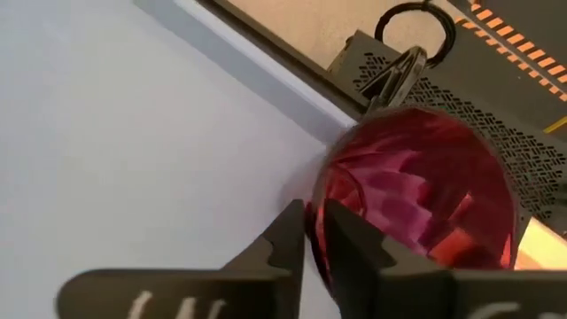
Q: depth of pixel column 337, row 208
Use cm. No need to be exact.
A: The depth is 9 cm.
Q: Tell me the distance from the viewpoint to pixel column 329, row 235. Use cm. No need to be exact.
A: 10 cm from the camera.
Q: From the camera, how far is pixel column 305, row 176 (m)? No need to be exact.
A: Roughly 0.21 m.
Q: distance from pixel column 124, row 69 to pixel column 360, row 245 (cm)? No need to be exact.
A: Straight line: 20 cm.
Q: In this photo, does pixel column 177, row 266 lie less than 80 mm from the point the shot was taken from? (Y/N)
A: N
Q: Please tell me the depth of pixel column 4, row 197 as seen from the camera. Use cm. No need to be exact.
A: Pixel column 4, row 197 sits about 18 cm away.
